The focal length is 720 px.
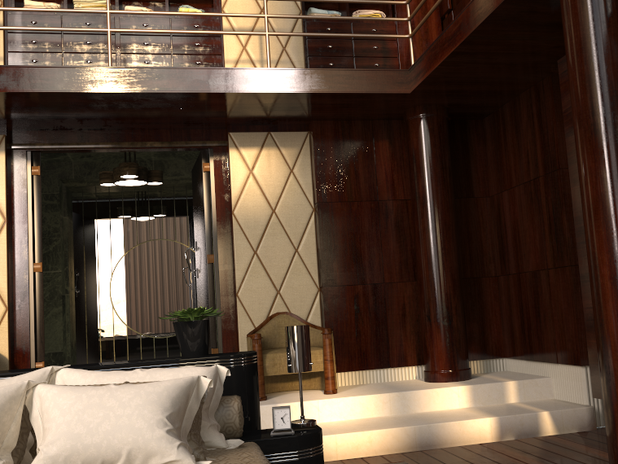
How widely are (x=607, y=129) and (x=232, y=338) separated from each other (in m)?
3.17

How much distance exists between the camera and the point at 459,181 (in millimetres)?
5433

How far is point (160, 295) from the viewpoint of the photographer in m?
6.91

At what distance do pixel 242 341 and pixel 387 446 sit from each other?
150cm

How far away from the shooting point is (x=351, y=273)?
5193 mm

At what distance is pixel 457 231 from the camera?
16.6 ft

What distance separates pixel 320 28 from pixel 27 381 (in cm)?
401

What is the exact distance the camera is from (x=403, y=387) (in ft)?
15.6

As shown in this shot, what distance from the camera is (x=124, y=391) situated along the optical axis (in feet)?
7.09

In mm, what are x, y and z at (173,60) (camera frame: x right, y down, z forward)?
(-983, -1250, 5314)

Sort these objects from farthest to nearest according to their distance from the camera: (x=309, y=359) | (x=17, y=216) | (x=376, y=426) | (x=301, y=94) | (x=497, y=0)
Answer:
(x=17, y=216) > (x=301, y=94) > (x=376, y=426) > (x=497, y=0) > (x=309, y=359)

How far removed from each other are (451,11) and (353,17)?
3.81 feet

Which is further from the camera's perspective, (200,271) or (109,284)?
(109,284)

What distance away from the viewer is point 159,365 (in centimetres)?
283

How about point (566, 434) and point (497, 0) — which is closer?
point (497, 0)

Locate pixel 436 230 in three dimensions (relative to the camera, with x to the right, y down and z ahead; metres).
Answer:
(0.88, -0.01, 4.96)

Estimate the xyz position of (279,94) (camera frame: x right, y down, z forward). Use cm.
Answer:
(-19, -88, 463)

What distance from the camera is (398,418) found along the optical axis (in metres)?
4.32

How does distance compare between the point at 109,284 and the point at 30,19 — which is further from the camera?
the point at 109,284

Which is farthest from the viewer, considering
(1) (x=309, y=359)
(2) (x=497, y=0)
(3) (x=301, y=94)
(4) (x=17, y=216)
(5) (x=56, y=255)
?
(5) (x=56, y=255)

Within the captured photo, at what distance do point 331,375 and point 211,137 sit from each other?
197 centimetres

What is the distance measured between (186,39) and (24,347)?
2.45 meters

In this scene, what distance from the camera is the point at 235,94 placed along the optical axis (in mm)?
4564
